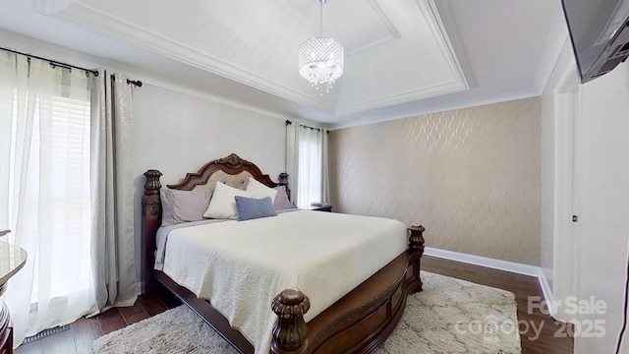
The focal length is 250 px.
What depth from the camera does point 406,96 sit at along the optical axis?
3.45 metres

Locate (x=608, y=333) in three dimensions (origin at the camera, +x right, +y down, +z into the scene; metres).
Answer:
(1.38, 0.74, 1.16)

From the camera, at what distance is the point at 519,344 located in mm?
1808

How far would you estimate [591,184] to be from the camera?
138cm

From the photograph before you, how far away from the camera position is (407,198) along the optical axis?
4.17 m

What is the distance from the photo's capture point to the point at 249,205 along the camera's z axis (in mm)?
2920

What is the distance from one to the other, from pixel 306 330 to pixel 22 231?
7.80 ft

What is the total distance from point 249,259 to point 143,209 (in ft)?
5.95

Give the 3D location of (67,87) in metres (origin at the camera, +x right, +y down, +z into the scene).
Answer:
(-2.19, -0.80, 2.19)

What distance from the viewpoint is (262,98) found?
345 cm

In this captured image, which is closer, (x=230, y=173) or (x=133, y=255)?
(x=133, y=255)

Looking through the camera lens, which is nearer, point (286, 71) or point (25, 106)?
point (25, 106)

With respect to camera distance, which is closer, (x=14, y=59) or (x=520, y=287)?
(x=14, y=59)

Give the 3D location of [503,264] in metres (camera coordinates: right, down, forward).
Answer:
(2.54, 1.17, 3.32)

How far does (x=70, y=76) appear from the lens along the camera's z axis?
86.7 inches

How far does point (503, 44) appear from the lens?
2.20m

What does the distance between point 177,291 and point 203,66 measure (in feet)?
7.09

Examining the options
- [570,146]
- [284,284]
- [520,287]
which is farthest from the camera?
[520,287]

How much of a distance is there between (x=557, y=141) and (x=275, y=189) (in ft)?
10.7

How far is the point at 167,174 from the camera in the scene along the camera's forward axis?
9.59 ft

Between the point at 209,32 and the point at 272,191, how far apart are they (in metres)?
2.04

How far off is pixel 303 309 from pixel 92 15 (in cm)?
248

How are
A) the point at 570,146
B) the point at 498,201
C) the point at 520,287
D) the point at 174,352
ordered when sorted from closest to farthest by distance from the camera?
1. the point at 174,352
2. the point at 570,146
3. the point at 520,287
4. the point at 498,201
